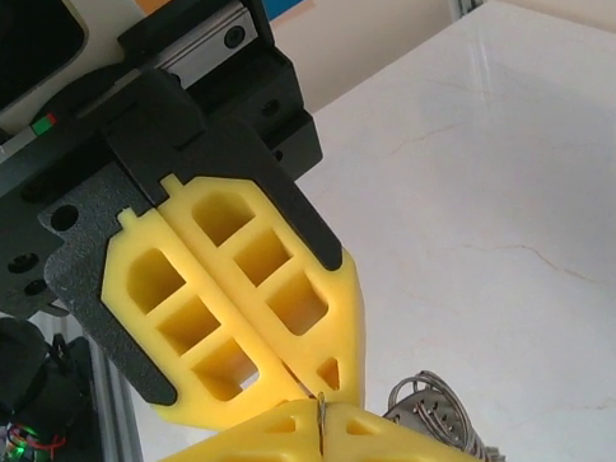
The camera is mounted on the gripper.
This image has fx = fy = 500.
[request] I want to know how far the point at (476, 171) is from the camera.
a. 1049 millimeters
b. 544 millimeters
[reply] b
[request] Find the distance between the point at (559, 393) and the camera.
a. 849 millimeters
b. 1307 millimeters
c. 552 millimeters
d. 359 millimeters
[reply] d
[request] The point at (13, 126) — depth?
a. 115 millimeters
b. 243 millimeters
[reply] a
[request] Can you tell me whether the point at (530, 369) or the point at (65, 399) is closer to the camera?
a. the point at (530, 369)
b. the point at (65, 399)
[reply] a
